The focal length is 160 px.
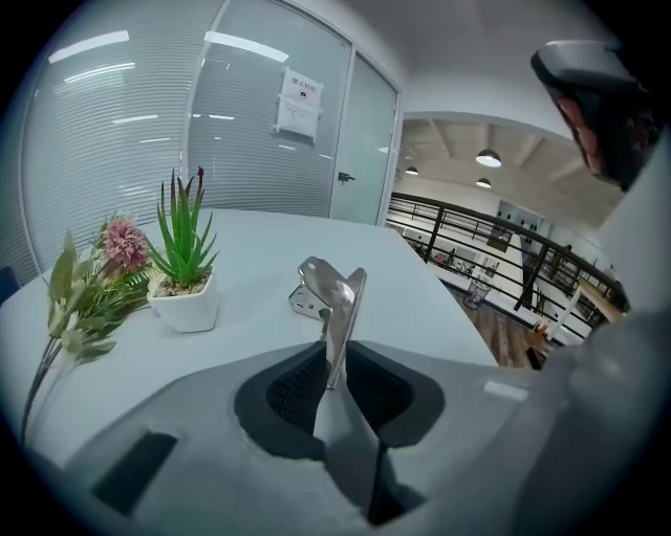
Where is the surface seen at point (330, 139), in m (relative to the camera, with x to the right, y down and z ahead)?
(-0.031, -1.012, 1.073)

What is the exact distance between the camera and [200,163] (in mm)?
597

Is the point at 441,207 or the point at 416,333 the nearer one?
the point at 416,333

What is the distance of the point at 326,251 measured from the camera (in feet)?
1.064

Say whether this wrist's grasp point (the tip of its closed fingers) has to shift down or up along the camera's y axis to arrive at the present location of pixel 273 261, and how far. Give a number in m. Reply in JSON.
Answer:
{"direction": "up", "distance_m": 0.061}

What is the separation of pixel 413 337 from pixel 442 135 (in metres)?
6.121

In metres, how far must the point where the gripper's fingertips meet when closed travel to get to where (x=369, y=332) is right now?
0.049

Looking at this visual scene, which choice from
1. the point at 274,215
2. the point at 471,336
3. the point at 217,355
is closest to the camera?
the point at 217,355

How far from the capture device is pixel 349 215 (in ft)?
5.307

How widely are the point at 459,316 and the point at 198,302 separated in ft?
0.945

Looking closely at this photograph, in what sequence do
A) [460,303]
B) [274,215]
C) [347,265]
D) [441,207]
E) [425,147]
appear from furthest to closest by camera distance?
[425,147] → [441,207] → [460,303] → [274,215] → [347,265]

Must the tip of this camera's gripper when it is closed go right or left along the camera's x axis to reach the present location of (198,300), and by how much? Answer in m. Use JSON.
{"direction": "left", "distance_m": 0.115}

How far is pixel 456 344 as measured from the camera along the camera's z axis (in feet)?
0.440

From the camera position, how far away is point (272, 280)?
21.0 centimetres

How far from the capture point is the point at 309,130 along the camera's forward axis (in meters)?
0.919

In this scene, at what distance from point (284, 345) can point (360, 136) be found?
175.6cm

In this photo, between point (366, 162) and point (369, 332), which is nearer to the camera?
point (369, 332)

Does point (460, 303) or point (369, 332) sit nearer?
point (369, 332)

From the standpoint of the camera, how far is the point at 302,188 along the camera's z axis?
3.639ft

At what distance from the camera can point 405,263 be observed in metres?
0.321

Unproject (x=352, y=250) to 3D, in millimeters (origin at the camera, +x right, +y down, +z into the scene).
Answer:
(41, -33, 351)

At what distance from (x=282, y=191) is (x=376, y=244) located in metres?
0.887

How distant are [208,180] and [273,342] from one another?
3.241 feet

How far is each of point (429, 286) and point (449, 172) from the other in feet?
21.922

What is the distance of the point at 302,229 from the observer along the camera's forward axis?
1.505 ft

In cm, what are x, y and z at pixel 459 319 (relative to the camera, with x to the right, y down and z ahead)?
(16.4, 7.2, 16.9)

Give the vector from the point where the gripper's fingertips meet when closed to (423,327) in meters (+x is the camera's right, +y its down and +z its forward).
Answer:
(0.092, 0.016, 0.048)
